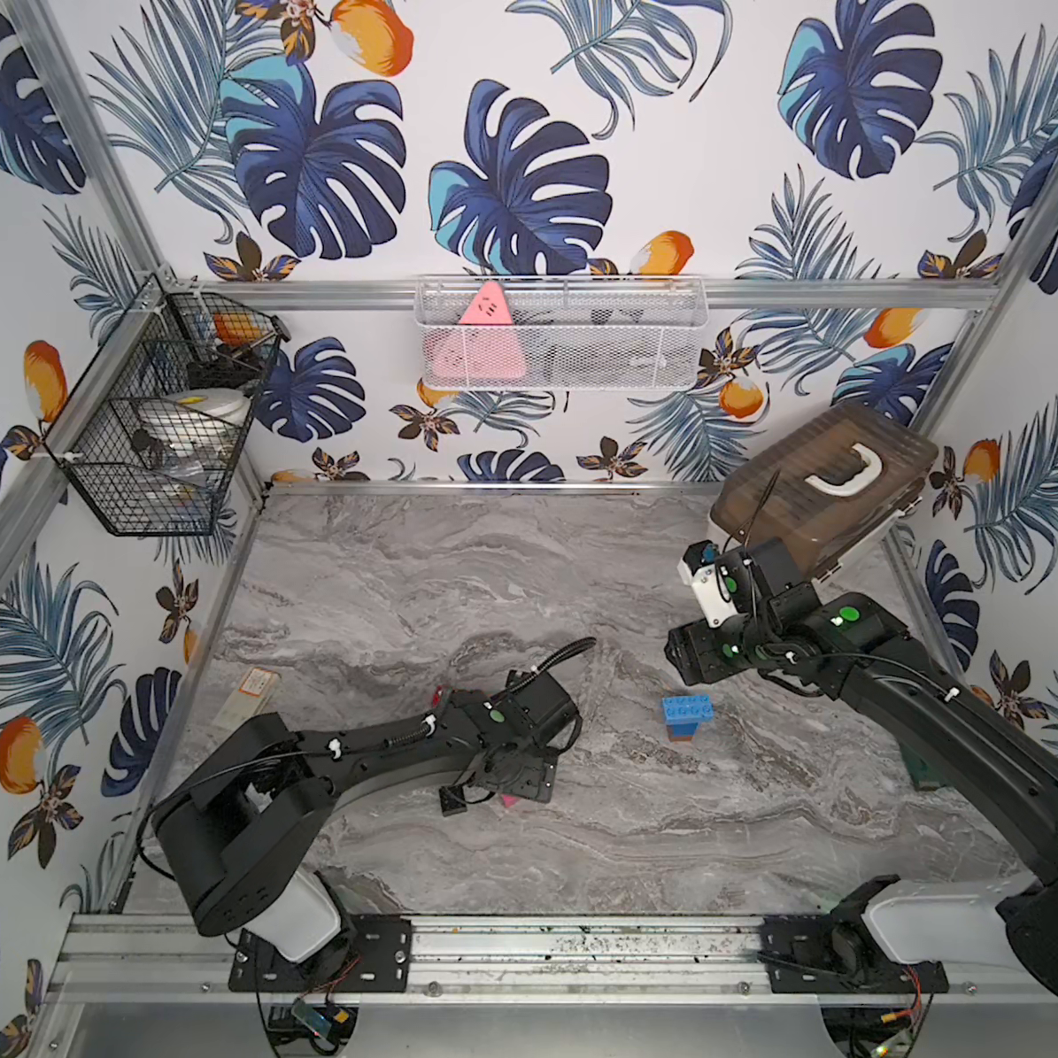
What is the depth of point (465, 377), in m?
0.924
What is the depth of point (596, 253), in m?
0.928
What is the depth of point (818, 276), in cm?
95.4
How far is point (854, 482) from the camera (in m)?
0.953
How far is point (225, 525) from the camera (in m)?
1.181
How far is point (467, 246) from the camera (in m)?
0.921
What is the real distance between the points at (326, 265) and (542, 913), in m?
0.906
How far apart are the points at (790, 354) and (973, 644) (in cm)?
53.6
